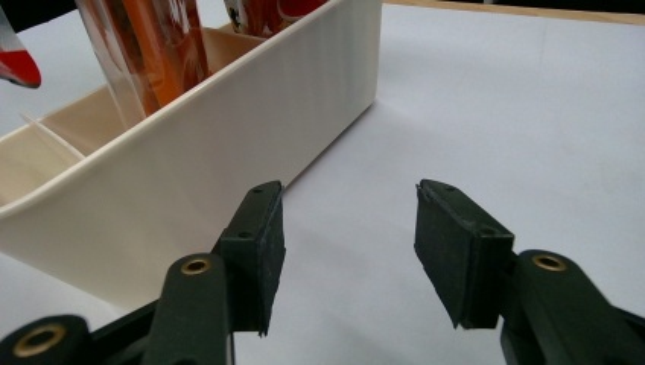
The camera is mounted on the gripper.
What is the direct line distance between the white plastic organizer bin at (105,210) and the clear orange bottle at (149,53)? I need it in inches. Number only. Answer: 2.2
